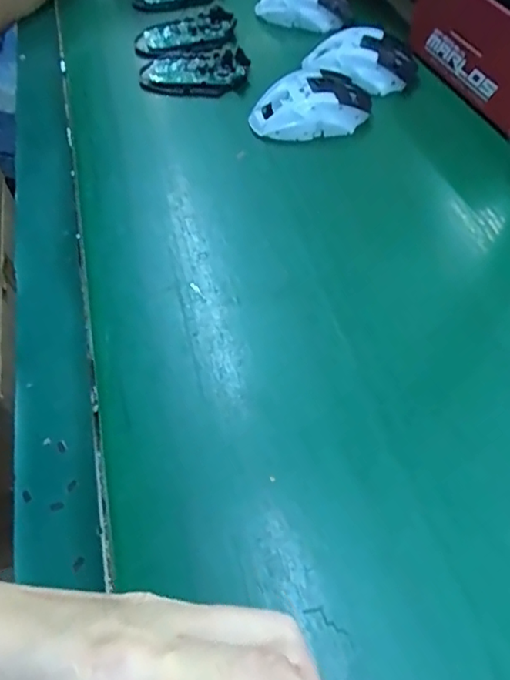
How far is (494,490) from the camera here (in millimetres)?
337

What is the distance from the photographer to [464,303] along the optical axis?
514mm

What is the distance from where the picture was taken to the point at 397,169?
1.810ft

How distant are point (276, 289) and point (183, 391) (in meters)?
0.11

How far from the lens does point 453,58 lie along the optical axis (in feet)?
1.78

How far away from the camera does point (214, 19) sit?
0.61m

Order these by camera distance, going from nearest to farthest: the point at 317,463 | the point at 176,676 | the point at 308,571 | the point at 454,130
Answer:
the point at 176,676 → the point at 308,571 → the point at 317,463 → the point at 454,130

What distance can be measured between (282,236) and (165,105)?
219 millimetres

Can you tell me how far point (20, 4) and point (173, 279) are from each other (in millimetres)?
484

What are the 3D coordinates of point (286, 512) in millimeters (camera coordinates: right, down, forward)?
(18, 99, 323)

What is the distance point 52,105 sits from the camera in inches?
21.57

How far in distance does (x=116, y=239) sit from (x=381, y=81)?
31.3cm

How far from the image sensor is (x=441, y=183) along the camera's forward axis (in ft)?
1.83

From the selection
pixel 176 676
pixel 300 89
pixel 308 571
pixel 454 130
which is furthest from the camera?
pixel 454 130

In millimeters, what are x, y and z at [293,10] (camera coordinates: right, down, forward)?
(43, -375, 617)

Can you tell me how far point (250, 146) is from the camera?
505 millimetres

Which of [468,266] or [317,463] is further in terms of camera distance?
[468,266]

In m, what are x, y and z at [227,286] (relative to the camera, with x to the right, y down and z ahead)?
(-0.021, -0.041, 0.418)

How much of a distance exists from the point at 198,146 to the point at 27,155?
0.16 metres

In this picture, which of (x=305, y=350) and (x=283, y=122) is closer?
(x=305, y=350)

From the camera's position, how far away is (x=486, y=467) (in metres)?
0.35

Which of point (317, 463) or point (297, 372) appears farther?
point (297, 372)

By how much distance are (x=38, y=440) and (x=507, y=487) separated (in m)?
0.29
